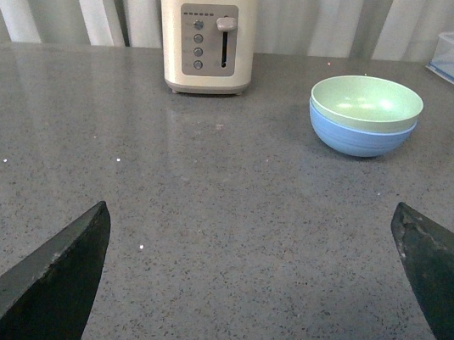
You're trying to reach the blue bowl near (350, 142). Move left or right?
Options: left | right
right
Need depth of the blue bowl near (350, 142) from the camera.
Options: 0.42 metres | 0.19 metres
0.42 metres
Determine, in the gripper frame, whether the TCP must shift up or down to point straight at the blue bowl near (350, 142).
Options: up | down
down
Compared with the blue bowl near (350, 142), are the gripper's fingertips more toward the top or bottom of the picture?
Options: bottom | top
bottom
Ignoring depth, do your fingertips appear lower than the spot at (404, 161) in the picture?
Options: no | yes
yes
